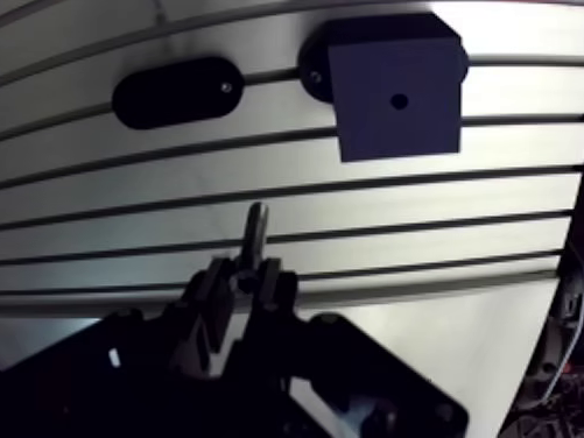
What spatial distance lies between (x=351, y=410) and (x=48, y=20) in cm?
33.9

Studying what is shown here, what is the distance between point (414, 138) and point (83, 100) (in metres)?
0.258

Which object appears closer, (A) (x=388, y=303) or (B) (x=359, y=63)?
(B) (x=359, y=63)

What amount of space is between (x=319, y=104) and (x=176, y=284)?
0.796ft

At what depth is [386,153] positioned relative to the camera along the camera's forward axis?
0.864 feet

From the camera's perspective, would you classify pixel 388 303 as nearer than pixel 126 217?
No

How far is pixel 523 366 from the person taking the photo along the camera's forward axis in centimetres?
49.5

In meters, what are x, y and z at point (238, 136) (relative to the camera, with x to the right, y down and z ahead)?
(-0.043, -0.065, 0.349)

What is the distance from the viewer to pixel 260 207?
20.4 cm

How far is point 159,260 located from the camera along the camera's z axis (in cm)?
42.8

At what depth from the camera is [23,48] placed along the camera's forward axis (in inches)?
11.72

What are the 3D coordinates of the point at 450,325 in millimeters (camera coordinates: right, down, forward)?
(169, 115, 449)

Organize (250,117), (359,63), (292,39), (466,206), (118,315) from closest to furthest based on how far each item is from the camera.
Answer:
(118,315) < (359,63) < (292,39) < (250,117) < (466,206)

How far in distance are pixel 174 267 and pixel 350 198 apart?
187 mm

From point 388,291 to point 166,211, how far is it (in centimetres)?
22.7

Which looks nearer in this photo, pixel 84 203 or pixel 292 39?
pixel 292 39

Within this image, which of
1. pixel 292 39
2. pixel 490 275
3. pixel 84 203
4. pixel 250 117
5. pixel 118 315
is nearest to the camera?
pixel 118 315

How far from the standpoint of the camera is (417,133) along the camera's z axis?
0.254 meters

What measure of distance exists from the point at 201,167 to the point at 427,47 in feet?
0.685

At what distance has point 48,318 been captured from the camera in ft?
1.584

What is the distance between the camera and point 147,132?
343mm

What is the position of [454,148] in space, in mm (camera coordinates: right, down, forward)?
(98, -43, 257)

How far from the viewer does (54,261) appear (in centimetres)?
44.4
